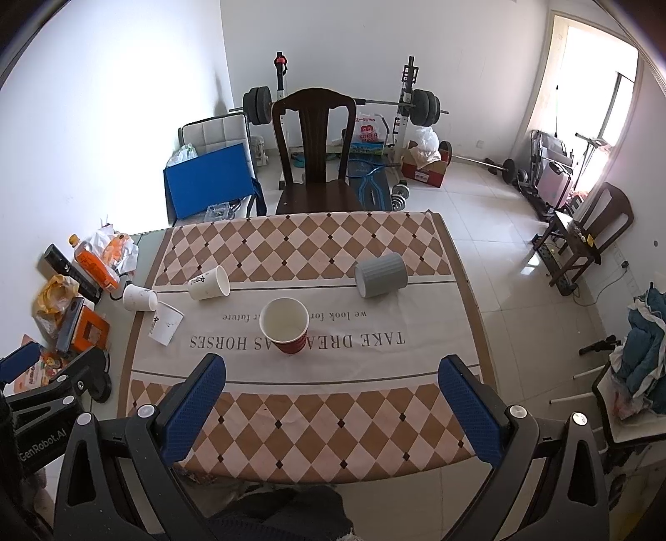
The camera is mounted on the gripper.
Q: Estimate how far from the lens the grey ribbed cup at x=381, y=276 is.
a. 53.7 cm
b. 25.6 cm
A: a. 53.7 cm
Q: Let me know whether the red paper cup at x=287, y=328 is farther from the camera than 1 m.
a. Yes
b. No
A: b. No
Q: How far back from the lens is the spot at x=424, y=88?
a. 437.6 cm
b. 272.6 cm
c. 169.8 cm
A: c. 169.8 cm
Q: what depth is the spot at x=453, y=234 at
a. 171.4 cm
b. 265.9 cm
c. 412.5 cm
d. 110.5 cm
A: a. 171.4 cm
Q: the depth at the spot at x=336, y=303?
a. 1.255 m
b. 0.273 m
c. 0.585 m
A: c. 0.585 m
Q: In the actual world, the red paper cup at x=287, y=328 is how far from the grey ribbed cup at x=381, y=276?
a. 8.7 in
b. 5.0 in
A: a. 8.7 in
